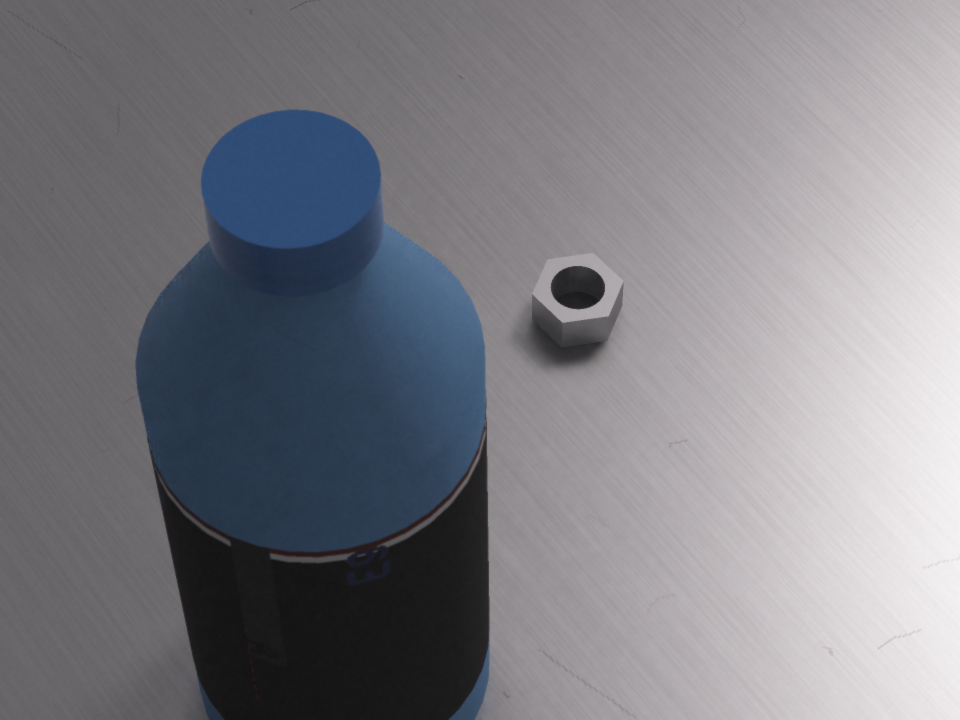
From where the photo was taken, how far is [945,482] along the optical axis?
58.6cm

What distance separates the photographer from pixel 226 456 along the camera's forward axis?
0.447 meters

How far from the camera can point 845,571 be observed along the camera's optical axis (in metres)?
0.573

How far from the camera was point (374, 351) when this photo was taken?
1.443 feet

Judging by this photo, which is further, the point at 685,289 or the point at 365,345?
the point at 685,289

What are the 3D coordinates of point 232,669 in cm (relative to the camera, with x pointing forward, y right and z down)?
(51.0, -4.9, 6.2)

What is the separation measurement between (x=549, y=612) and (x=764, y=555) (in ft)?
0.167

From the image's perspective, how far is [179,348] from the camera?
1.473ft

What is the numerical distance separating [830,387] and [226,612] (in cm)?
17.8

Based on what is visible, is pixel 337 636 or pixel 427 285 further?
pixel 337 636

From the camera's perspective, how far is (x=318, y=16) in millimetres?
673

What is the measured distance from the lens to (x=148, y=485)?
1.929 ft

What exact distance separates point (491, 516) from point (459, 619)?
0.076m

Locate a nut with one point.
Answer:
(577, 279)

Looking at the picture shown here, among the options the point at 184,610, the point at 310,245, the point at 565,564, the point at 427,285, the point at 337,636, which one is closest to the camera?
the point at 310,245

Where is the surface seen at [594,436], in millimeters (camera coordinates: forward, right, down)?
(595, 27, 18)

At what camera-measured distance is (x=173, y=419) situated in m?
0.452

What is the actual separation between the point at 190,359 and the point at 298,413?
0.073 feet
